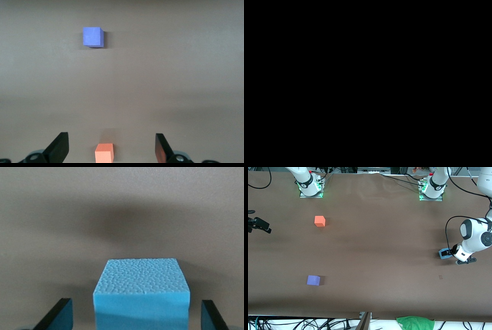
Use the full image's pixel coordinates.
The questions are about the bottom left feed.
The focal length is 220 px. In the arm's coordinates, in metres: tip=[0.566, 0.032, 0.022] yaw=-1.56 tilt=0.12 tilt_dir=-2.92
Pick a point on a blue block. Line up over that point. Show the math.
Blue block: at (141, 309)
Spot straight below the gripper: (137, 303)
Offset right in the image ≈ 0.003 m
Offset up in the image ≈ 0.018 m (as if seen from straight overhead; perspective puts the point's pixel below the landing spot)
Image right, in the arm's axes = (cos(yaw), sin(yaw)) = (cos(-1.56), sin(-1.56)) = (0.011, -1.000)
Image up, in the arm's axes = (-sin(yaw), cos(yaw)) = (1.000, 0.011)
Move = offset right × image right + offset up × image up = 0.003 × (0.011, -1.000) + 0.018 × (1.000, 0.011) = (0.018, -0.003) m
New position = tip + move = (0.566, 0.032) + (0.018, -0.003) = (0.584, 0.029) m
Length of the move = √(0.018² + (-0.003)²) = 0.018 m
Lined up before the move (within 0.02 m)? 0.018 < 0.02, so yes
